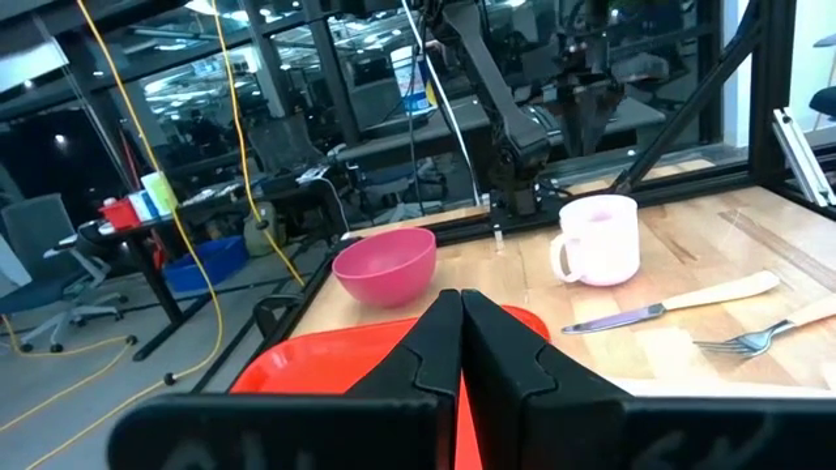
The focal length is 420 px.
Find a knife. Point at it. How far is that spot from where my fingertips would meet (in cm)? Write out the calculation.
Where the fingertips would meet: at (460, 312), depth ≈ 11.0 cm
Knife: at (750, 286), depth ≈ 42.6 cm
Ahead = object depth - fingertip depth = 42.6 - 11.0 = 31.6 cm
Right of the fingertips ≈ 32.5 cm
Down from the fingertips ≈ 3.0 cm
Total distance = √(ahead² + right² + down²) = √(31.6² + 32.5² + 3.0²) = 45.4 cm
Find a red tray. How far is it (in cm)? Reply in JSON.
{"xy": [318, 363], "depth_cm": 50.8}
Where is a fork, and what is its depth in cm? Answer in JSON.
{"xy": [747, 345], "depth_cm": 36.7}
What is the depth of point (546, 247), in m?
0.638
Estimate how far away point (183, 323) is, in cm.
261.0
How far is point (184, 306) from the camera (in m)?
2.774
